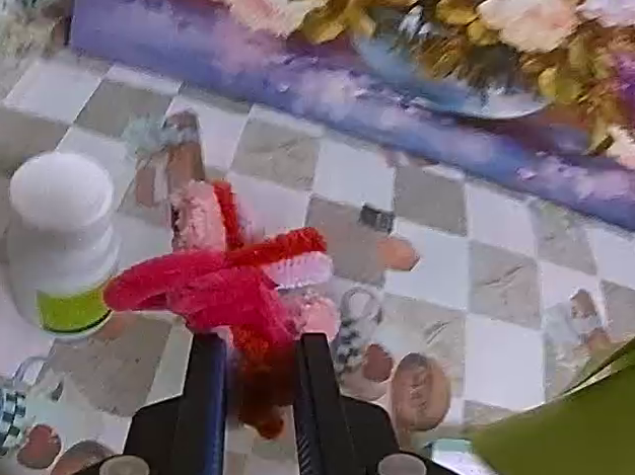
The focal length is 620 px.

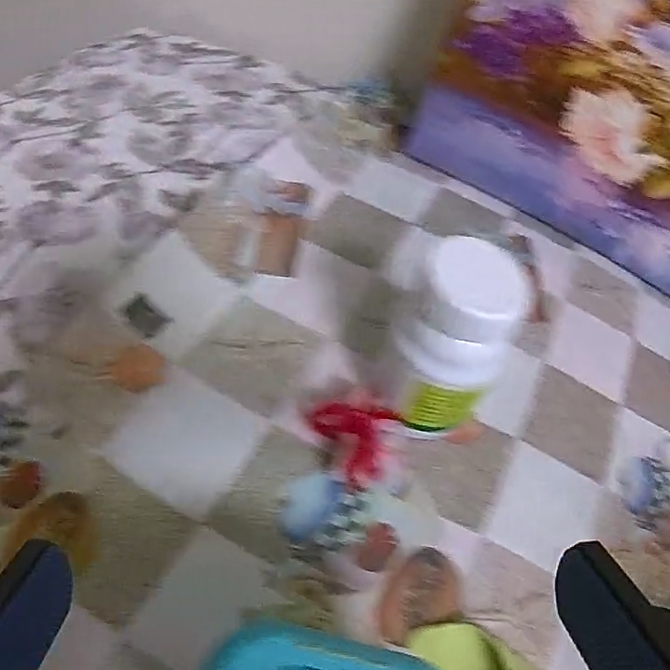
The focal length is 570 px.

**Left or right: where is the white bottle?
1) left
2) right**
2) right

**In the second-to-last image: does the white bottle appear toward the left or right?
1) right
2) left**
2) left

